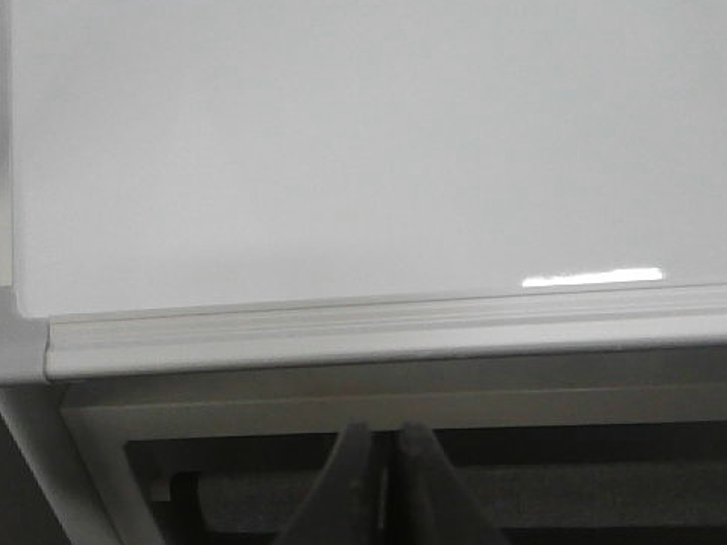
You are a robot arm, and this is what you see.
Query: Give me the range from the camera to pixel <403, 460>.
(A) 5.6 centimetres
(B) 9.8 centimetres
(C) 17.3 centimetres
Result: B
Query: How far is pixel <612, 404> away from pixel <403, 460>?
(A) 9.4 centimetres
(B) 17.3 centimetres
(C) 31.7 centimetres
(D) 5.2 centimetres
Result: B
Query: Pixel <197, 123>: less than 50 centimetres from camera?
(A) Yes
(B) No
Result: A
